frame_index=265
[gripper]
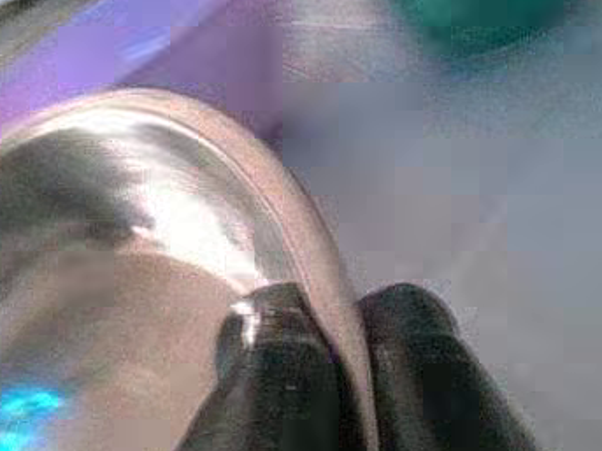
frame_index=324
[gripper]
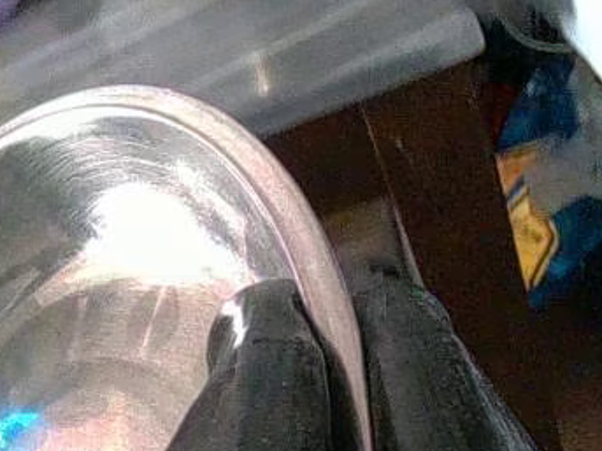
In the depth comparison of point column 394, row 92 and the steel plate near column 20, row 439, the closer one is the steel plate near column 20, row 439.
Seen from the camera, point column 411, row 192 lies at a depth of 0.424 meters.
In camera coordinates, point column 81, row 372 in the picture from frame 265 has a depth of 0.166 meters.
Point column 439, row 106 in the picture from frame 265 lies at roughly 0.242 meters from the camera.
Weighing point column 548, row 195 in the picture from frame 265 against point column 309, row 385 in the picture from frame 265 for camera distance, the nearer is point column 309, row 385 in the picture from frame 265.
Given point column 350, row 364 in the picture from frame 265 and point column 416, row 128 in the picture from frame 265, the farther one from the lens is point column 416, row 128 in the picture from frame 265.
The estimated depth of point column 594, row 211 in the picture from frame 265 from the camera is 0.176 meters.
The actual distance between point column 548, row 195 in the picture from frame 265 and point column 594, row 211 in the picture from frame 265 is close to 0.014 meters.
